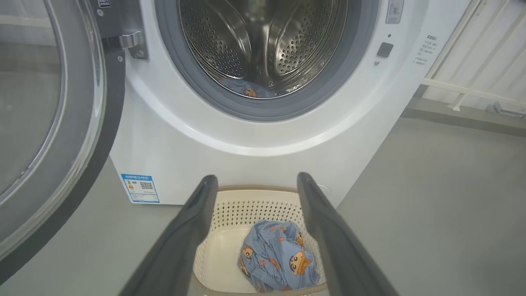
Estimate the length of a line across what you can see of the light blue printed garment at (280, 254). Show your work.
Actual span ≈ 15.4 cm
Edge pixels: (239, 258), (310, 252)
Span in pixels = √((310 - 239)² + (258 - 252)²) = 71 px
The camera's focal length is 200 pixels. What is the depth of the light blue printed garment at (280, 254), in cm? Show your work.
Distance from the camera = focal length × actual span / span in pixels = 200 × 15.4 / 71 = 43.4 cm
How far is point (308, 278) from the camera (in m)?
0.399
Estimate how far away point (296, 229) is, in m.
0.503
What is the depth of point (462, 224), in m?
0.659
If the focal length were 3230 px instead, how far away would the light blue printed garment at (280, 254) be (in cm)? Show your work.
Distance from the camera = focal length × actual span / span in pixels = 3230 × 15.4 / 71 = 700.6 cm
